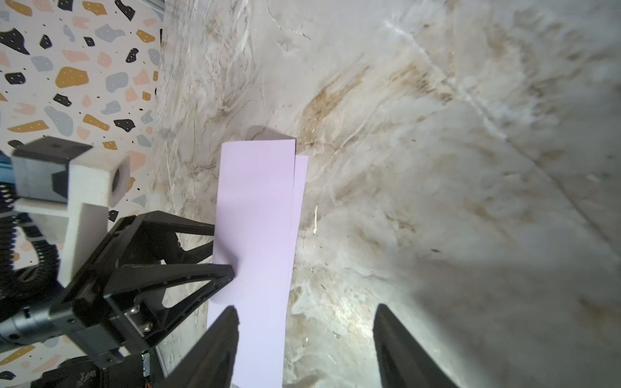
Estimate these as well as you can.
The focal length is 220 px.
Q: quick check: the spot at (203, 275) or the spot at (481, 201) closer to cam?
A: the spot at (481, 201)
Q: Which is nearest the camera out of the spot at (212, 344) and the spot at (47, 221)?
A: the spot at (212, 344)
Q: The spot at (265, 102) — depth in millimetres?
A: roughly 205mm
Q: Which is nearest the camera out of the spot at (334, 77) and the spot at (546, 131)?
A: the spot at (546, 131)
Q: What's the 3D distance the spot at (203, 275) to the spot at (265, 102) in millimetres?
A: roughly 151mm
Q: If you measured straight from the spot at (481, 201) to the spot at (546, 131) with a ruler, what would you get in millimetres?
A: roughly 30mm
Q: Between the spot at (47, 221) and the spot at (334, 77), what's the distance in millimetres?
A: roughly 205mm
